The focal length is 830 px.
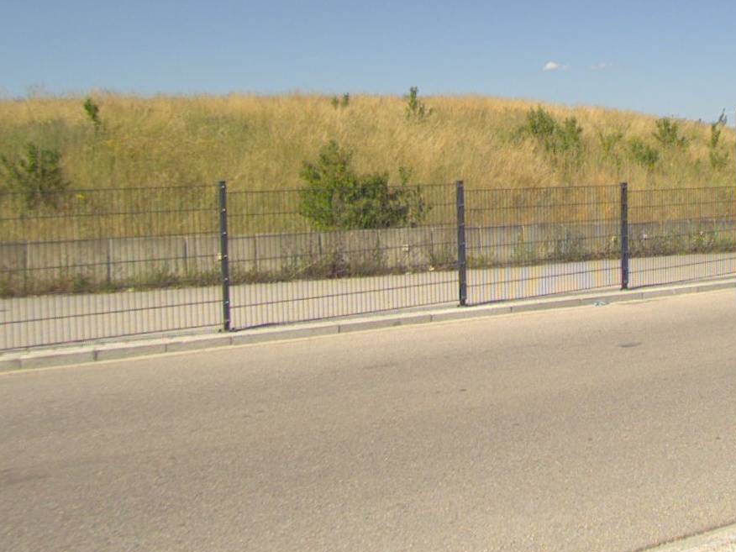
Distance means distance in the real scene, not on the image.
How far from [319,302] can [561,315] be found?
2.99 metres

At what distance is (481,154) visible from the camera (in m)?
23.5

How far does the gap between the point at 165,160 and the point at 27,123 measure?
333 centimetres

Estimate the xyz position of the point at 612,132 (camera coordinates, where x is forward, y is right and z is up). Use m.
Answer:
(29.43, 8.94, 5.03)

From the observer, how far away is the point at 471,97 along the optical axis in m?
36.4

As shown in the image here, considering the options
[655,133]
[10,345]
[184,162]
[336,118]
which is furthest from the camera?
[655,133]

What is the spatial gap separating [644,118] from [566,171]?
1504 cm

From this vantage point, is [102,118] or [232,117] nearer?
[102,118]

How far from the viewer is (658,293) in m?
10.1

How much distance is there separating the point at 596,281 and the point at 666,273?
1.84 meters

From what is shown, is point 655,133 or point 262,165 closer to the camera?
point 262,165

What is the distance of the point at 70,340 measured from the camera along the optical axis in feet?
27.0

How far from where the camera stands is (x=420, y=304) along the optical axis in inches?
388

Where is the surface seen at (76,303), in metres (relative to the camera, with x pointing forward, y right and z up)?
(11.00, -3.46, -0.28)

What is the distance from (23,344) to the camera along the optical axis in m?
8.07

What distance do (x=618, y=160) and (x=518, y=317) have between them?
20066 millimetres

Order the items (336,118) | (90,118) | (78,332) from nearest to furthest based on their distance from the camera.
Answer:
(78,332)
(90,118)
(336,118)

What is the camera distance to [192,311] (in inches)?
389

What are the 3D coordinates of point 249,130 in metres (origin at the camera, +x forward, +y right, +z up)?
(23.85, -3.22, 3.91)

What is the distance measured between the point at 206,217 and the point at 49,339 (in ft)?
28.5

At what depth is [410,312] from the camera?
854 cm

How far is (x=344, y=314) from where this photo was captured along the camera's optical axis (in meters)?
9.03

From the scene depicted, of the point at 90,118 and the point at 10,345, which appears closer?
the point at 10,345
